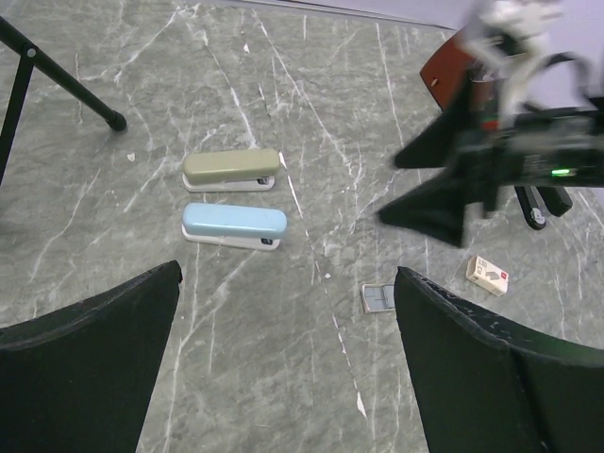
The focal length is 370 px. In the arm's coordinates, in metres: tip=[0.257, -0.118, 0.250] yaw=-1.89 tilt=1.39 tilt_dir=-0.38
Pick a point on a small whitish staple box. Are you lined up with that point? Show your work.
Small whitish staple box: pixel (483, 273)
Where the gripper would land if lowered straight down: (210, 360)
Gap right in the picture ≈ 0.337 m
Gap up in the picture ≈ 0.128 m
Picture right, in the arm's axes = (cos(yaw), sin(yaw)) = (cos(-1.89), sin(-1.89)) = (-0.314, -0.949)
Picture up, in the arm's axes = (-sin(yaw), cos(yaw)) = (0.949, -0.314)
Move = gap right × picture right + gap up × picture up = 0.337 × (-0.314, -0.949) + 0.128 × (0.949, -0.314) = (0.016, -0.360) m
Target = tip + move = (0.257, -0.118) + (0.016, -0.360) = (0.273, -0.478) m
Distance to move = √(0.016² + (-0.360)²) = 0.360 m
Lined up (within 0.02 m)? 0.360 ≥ 0.02, so no
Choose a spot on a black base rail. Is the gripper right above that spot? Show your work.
Black base rail: pixel (32, 57)
Where the gripper would land if lowered straight down: (210, 360)
Gap right in the picture ≈ -0.167 m
Gap up in the picture ≈ 0.175 m
Picture right, in the arm's axes = (cos(yaw), sin(yaw)) = (cos(-1.89), sin(-1.89)) = (-0.314, -0.949)
Picture up, in the arm's axes = (-sin(yaw), cos(yaw)) = (0.949, -0.314)
Move = gap right × picture right + gap up × picture up = -0.167 × (-0.314, -0.949) + 0.175 × (0.949, -0.314) = (0.219, 0.104) m
Target = tip + move = (0.257, -0.118) + (0.219, 0.104) = (0.476, -0.014) m
Distance to move = √(0.219² + 0.104²) = 0.242 m
Lined up (within 0.02 m)? 0.242 ≥ 0.02, so no
